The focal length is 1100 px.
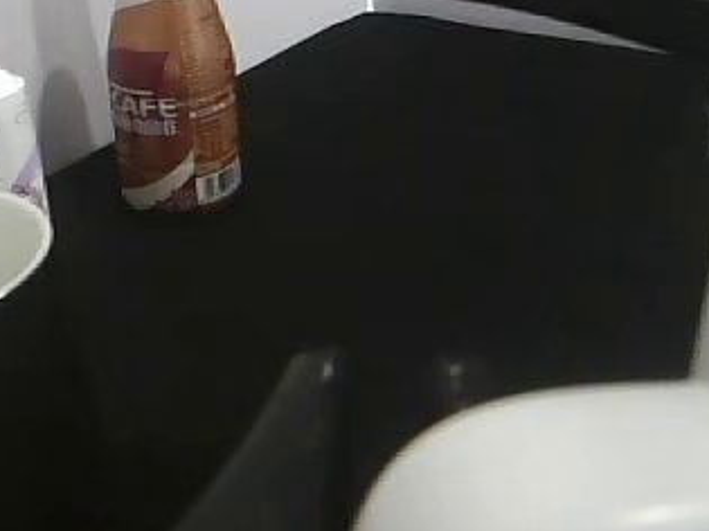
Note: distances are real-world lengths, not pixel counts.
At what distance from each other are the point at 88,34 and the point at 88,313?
0.175m

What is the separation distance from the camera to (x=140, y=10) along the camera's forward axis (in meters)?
0.475

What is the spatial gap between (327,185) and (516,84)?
0.552 feet

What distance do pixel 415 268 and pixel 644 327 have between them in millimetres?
97

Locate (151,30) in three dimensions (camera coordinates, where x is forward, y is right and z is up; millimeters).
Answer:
(476, -89, 103)

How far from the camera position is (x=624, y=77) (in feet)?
2.139

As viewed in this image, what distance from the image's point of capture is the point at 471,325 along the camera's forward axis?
43.5cm

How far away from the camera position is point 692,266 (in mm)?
469

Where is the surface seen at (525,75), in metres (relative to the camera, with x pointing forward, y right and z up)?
(0.658, 0.103, 0.114)

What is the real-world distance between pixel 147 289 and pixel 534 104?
0.873 feet

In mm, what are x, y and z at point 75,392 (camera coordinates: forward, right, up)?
(346, -85, -38)

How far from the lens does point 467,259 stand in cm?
47.7

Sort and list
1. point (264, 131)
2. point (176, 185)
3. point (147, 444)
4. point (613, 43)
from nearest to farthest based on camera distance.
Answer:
point (147, 444) → point (176, 185) → point (264, 131) → point (613, 43)

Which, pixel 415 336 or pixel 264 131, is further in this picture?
pixel 264 131

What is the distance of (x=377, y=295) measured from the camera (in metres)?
0.453

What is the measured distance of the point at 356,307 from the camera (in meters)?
0.447

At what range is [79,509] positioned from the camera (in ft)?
1.156

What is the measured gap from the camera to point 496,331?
430mm

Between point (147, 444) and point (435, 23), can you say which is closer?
point (147, 444)

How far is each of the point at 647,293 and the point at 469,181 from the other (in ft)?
0.393

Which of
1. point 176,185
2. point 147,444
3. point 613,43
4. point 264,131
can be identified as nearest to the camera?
point 147,444

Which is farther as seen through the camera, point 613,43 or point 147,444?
point 613,43

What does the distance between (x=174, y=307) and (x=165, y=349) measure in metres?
0.029
